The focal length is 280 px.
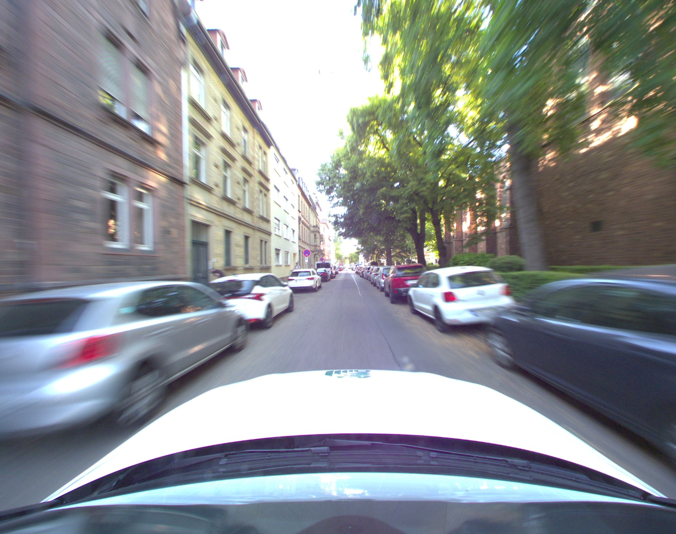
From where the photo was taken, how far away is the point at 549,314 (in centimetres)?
318

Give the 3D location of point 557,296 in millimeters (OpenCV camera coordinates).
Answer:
(2493, 327, 3099)

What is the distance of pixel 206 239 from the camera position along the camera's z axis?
13.3 metres

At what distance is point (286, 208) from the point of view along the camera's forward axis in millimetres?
29991

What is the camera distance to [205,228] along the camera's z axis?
13.2m

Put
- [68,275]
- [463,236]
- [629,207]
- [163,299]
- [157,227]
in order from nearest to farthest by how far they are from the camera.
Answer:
[163,299]
[68,275]
[157,227]
[629,207]
[463,236]

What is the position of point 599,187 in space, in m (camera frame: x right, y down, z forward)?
(13.72, -4.14, 14.22)

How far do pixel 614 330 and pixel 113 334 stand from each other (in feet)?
14.7

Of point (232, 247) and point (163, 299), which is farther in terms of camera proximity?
point (232, 247)

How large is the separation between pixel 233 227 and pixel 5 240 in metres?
10.5

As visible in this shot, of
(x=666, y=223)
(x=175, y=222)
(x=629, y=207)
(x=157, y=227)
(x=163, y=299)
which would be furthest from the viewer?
(x=629, y=207)

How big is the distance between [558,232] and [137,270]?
21752mm

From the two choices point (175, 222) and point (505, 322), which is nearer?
point (505, 322)

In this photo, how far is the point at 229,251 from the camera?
1542 centimetres

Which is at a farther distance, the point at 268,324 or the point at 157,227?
the point at 157,227

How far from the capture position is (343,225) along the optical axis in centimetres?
2962

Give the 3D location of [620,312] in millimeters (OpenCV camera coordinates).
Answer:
(2437, 384, 2345)

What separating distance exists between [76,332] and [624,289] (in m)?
4.81

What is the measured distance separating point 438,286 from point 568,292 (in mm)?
3660

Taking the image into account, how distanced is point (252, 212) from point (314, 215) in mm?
36514

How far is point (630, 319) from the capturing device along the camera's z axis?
87.7 inches

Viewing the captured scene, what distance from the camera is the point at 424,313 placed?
764 cm

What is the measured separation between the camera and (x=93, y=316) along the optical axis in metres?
2.62
